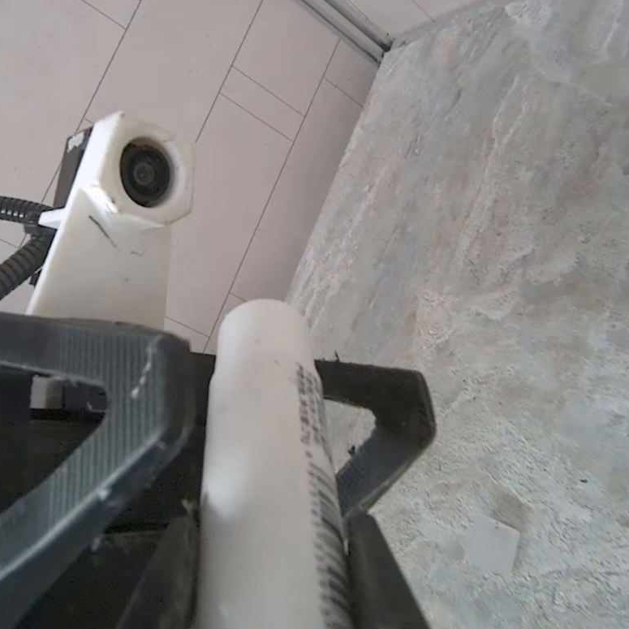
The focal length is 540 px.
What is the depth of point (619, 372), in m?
0.317
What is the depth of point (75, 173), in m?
0.184
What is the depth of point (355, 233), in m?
0.609
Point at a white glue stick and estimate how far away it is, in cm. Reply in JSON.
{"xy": [273, 610], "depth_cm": 7.4}
